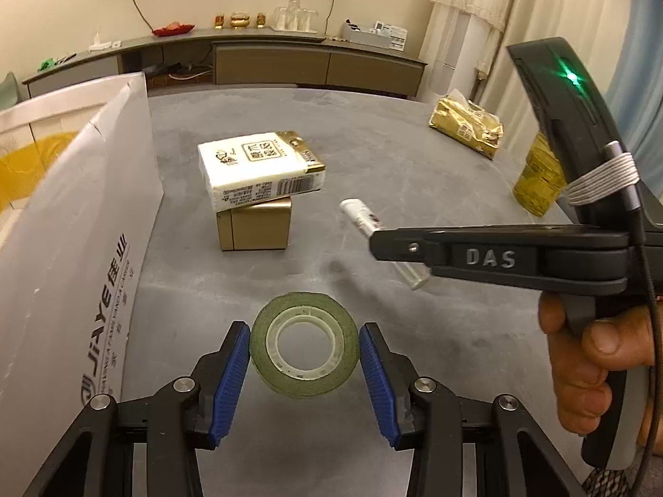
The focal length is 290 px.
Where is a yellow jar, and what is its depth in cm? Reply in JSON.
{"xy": [539, 178], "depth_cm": 30.4}
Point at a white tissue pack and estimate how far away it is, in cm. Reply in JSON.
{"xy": [259, 168], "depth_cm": 17.1}
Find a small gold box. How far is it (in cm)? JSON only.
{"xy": [254, 227], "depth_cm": 20.2}
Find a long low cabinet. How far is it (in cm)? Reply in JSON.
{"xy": [281, 64], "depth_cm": 122.5}
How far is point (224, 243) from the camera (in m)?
0.21
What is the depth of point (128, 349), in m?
0.16
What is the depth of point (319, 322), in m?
0.13
